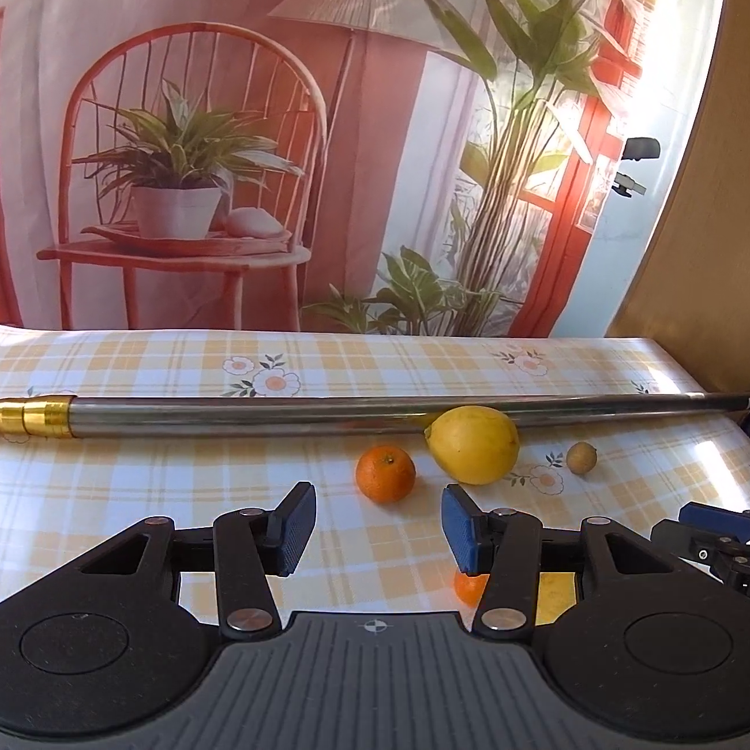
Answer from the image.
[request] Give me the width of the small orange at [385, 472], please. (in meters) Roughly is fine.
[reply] Just about 0.04 m.
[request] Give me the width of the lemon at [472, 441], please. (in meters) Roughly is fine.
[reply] Just about 0.06 m.
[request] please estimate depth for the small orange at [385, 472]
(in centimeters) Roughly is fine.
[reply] Roughly 26 cm from the viewpoint.
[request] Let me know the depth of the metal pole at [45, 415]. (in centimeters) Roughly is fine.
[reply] 23 cm from the camera.
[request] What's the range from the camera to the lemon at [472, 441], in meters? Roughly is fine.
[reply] The camera is 0.27 m from the lemon at [472, 441].
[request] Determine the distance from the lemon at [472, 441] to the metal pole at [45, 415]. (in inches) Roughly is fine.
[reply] About 11 in.
